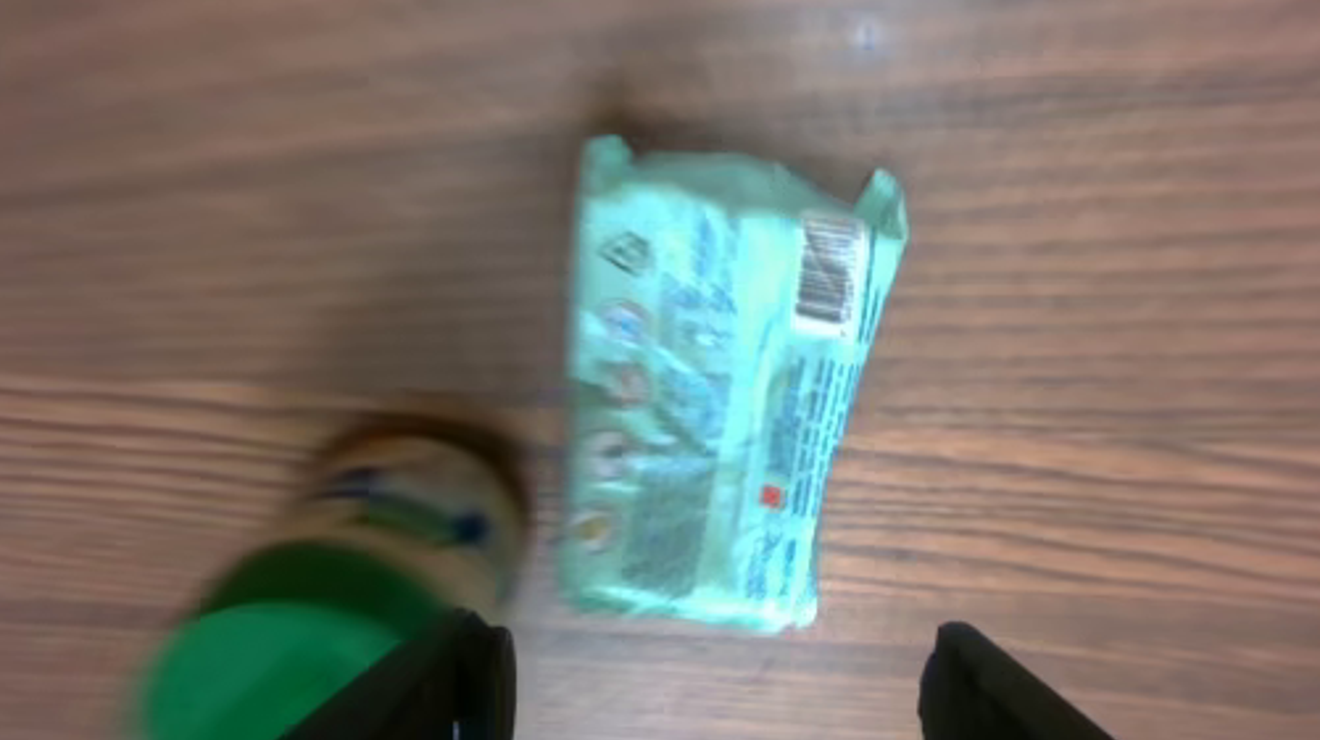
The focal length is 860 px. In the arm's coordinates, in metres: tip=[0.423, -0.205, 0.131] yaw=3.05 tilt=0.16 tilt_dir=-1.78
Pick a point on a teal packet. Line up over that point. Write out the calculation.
Teal packet: pixel (733, 285)
Spot straight below the gripper: (696, 355)
Gap right in the image ≈ 0.008 m
Gap up in the image ≈ 0.017 m
Image right, in the arm's axes = (cos(yaw), sin(yaw)) = (cos(3.05), sin(3.05)) = (-0.996, 0.091)
Image up, in the arm's axes = (-sin(yaw), cos(yaw)) = (-0.091, -0.996)
Move = gap right × image right + gap up × image up = 0.008 × (-0.996, 0.091) + 0.017 × (-0.091, -0.996) = (-0.010, -0.016) m
Target = tip + move = (0.423, -0.205) + (-0.010, -0.016) = (0.413, -0.221) m
Length of the move = √((-0.010)² + (-0.016)²) = 0.019 m
Lined up before the move (within 0.02 m)? 0.019 < 0.02, so yes
